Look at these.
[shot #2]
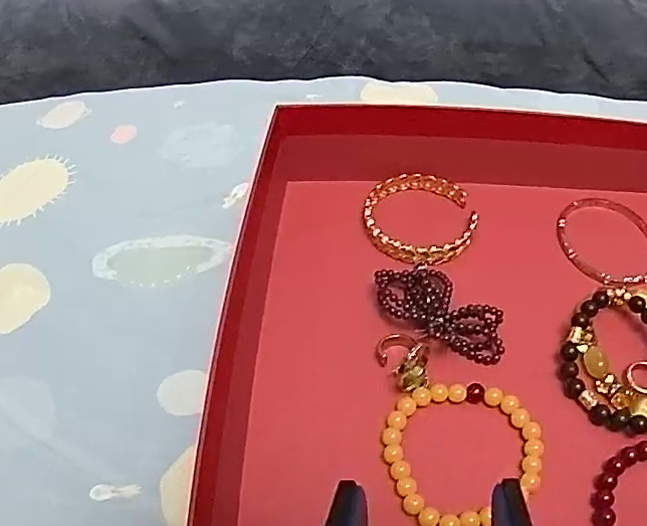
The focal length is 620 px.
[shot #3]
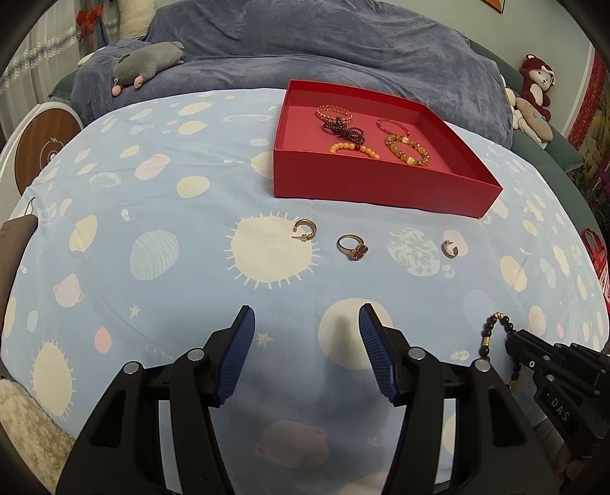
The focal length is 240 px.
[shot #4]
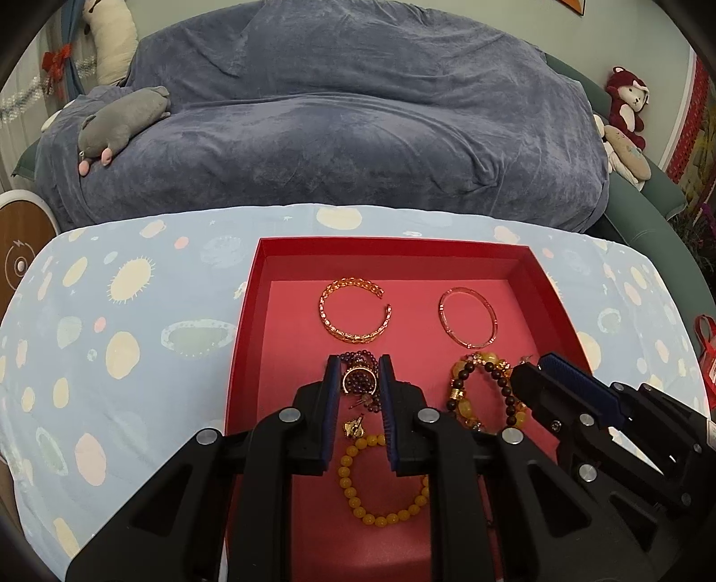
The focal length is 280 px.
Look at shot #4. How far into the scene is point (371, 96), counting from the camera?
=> 31.7 inches.
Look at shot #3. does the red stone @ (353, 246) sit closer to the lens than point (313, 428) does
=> Nope.
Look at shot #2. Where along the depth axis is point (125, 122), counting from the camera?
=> 16.0 inches.
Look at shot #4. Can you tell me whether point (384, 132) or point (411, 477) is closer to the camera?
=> Point (411, 477).
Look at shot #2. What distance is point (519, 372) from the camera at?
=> 9.7 inches.
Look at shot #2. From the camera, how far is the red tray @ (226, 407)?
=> 8.2 inches.
